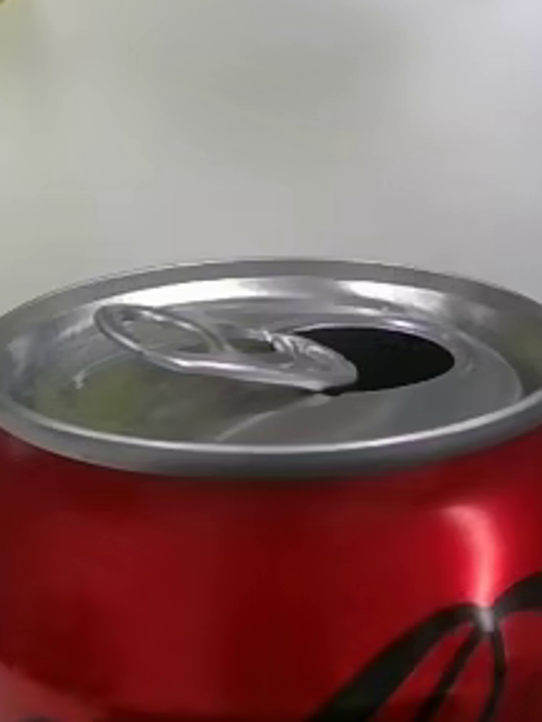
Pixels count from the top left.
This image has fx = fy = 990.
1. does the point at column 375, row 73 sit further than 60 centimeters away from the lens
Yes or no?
No
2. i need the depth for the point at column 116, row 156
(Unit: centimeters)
40.7 centimeters
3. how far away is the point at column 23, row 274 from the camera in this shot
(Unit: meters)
0.347 meters
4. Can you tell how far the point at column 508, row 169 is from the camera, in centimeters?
45.5 centimeters
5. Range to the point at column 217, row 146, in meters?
0.426 meters
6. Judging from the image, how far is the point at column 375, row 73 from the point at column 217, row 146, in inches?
4.7 inches
